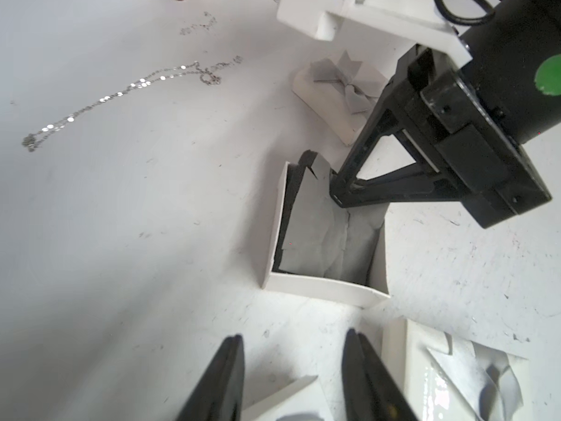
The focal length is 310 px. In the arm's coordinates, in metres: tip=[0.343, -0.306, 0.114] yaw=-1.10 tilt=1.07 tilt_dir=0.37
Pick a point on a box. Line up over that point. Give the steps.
Box: at (318, 287)
Spot straight below the gripper: (260, 369)
Offset right in the image ≈ 0.031 m
Offset up in the image ≈ 0.039 m
Image right, in the arm's axes = (cos(yaw), sin(yaw)) = (cos(-1.10), sin(-1.10)) = (0.454, -0.891)
Image up, in the arm's axes = (-sin(yaw), cos(yaw)) = (0.891, 0.454)
Move = offset right * image right + offset up * image up = 0.031 * (0.454, -0.891) + 0.039 * (0.891, 0.454) = (0.049, -0.010) m
New position = tip + move = (0.343, -0.306) + (0.049, -0.010) = (0.392, -0.316) m
Distance to move = sqrt(0.049^2 + (-0.010)^2) = 0.050 m
Lined up before moving (within 0.02 m)? 0.050 >= 0.02, so no
